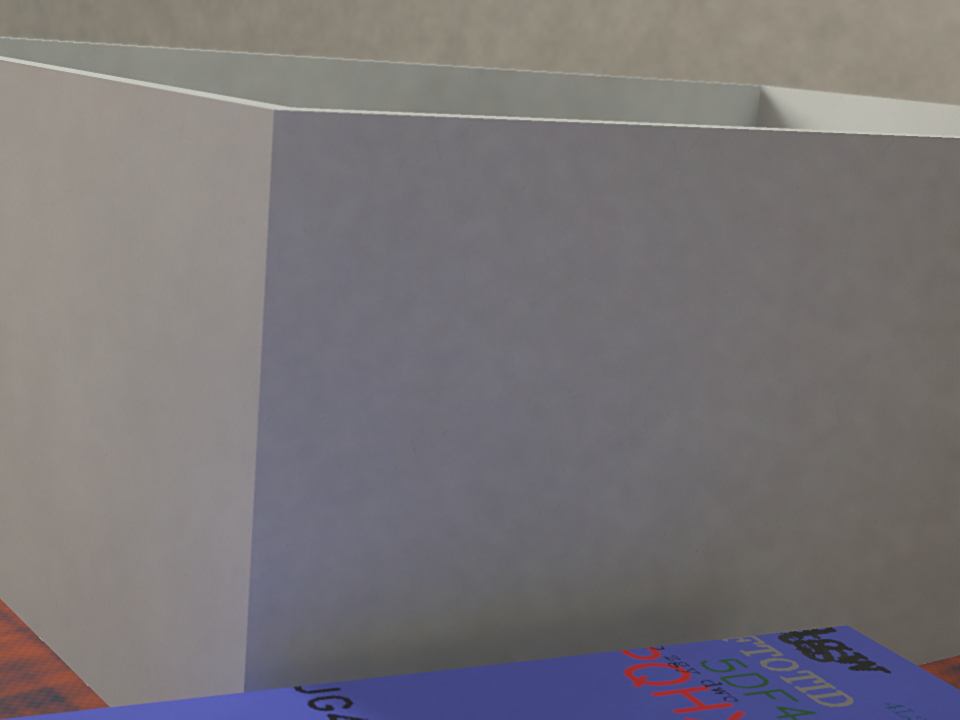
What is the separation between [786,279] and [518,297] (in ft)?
0.21

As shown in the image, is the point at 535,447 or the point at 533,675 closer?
the point at 533,675

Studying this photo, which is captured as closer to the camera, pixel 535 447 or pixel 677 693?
pixel 677 693

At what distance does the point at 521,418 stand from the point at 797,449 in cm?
7.3

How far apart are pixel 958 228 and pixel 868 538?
0.228 feet

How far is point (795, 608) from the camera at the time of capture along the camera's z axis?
1.108 ft

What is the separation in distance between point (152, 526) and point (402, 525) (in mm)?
49

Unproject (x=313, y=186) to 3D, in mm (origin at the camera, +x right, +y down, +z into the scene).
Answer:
(-26, -27, 250)

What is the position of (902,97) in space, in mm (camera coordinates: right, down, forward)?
(830, -515, 3142)

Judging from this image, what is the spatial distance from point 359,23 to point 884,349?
12.106 feet

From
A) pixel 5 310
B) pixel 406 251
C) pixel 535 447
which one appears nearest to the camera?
pixel 406 251

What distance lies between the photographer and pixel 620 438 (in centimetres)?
29.9

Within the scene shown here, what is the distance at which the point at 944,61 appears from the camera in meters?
3.08

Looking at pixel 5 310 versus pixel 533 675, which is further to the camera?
pixel 5 310

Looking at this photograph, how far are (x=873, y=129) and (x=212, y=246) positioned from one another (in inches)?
17.52

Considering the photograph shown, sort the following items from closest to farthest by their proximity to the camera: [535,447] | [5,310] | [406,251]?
[406,251]
[535,447]
[5,310]

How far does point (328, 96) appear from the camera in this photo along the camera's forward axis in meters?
0.58

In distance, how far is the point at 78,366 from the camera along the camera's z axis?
12.42 inches

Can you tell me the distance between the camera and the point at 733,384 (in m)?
0.31

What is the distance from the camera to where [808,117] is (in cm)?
68.0

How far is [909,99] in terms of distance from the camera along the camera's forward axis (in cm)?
313.4

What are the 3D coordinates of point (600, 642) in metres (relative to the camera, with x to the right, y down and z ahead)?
(0.023, 0.054, 0.307)

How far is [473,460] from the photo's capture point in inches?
11.02
